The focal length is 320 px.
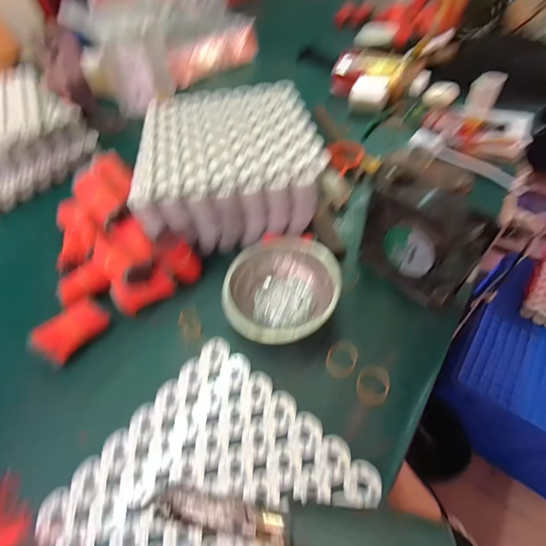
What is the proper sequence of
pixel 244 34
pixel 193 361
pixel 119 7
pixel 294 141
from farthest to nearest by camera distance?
pixel 244 34 → pixel 119 7 → pixel 294 141 → pixel 193 361

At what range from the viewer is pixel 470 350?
2.712ft

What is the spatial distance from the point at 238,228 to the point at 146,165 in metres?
0.13

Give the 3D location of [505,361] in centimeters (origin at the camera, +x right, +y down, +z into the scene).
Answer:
(58.3, 22.1, 80.5)

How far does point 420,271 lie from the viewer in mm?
351

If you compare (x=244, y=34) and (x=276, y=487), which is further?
(x=244, y=34)

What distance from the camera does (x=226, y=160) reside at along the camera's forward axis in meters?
0.38

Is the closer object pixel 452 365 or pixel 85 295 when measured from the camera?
pixel 85 295

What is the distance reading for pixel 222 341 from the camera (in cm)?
36.0

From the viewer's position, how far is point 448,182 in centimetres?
50.2

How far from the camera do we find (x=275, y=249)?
1.311 feet

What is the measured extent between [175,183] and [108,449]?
278 mm

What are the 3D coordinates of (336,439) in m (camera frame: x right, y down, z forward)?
(0.059, 0.154, 0.298)

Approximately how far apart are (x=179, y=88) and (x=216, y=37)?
14.5 cm

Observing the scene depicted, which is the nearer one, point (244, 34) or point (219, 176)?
point (219, 176)

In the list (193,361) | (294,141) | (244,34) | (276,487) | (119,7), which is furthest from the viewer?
(244,34)

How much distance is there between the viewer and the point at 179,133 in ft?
1.41

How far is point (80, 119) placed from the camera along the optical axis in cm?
56.1

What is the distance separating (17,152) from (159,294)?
0.35 meters

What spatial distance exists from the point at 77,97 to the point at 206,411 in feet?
2.25

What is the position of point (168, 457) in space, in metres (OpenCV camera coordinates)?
(-0.097, 0.171, 0.298)

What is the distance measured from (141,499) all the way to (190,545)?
0.06m

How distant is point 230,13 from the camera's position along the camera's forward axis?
2.827ft
